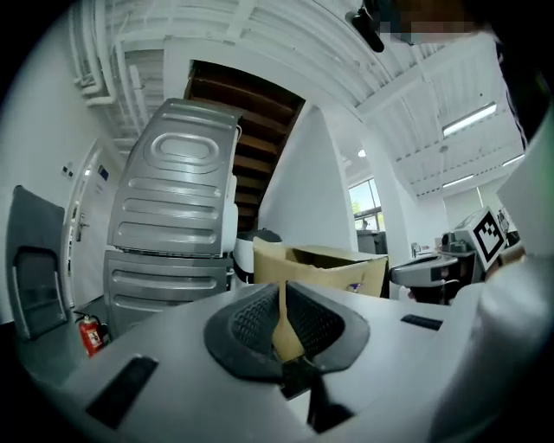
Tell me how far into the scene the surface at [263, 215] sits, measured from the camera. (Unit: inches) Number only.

90.9

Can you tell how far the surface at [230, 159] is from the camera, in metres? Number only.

0.596

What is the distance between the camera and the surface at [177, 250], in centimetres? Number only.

40.6

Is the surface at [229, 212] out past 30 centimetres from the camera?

Yes

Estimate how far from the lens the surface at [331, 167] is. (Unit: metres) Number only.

1.042

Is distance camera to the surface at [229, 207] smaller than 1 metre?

Yes

